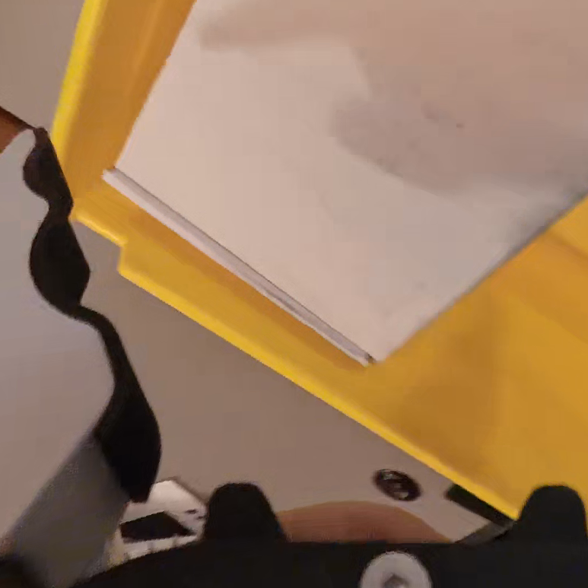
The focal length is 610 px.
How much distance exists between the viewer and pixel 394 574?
0.188 feet

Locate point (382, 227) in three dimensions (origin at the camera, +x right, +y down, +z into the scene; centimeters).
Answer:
(2.6, -2.0, 16.8)

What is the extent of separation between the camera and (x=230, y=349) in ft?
1.38

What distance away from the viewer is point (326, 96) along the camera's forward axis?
147 millimetres

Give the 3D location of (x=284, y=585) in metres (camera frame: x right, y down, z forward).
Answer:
(0.000, 0.023, 0.057)

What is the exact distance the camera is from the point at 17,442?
76mm

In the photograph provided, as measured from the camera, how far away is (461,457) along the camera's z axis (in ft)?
0.81

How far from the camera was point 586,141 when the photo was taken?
128 mm

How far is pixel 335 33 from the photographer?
0.14 m

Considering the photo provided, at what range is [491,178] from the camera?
14.4 cm

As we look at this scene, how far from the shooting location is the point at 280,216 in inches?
7.09
